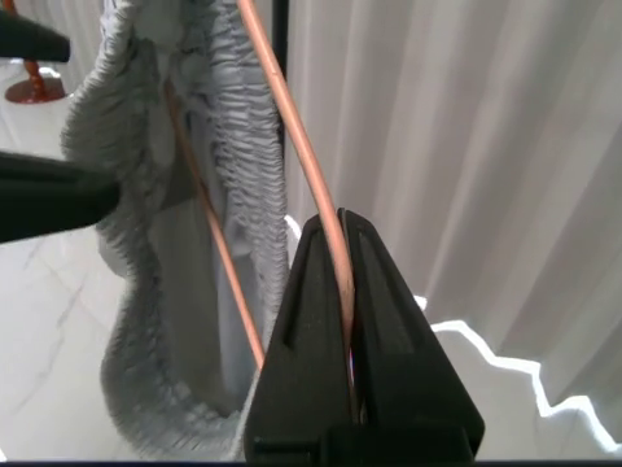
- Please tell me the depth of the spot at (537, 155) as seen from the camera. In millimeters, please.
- Somewhere near 988 mm.
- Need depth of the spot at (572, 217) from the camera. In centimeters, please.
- 99.8 cm, roughly.
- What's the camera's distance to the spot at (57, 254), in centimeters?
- Maybe 158.0 cm.
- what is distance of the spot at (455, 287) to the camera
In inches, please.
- Maybe 52.2 in.
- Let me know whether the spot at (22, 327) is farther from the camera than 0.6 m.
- yep
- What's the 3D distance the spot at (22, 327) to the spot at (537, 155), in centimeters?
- My estimate is 157.0 cm.
